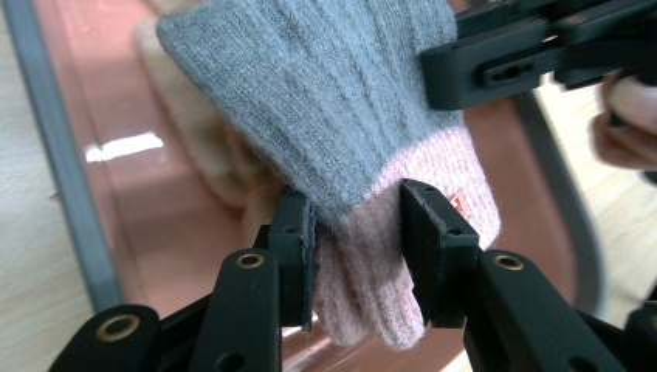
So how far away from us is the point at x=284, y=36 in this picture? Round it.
About 9 centimeters.
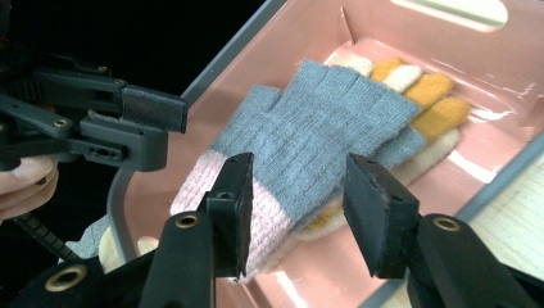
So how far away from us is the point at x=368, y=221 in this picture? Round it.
About 8 centimeters.
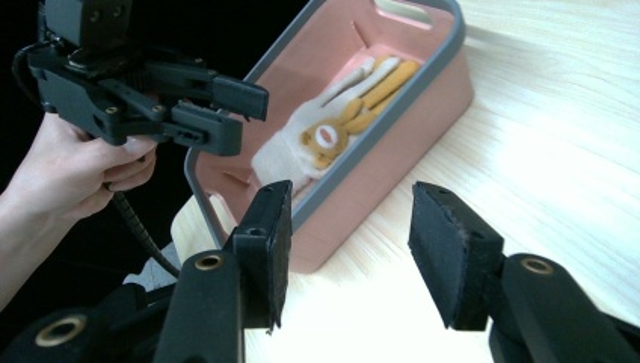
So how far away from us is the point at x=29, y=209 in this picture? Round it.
About 24 centimeters.
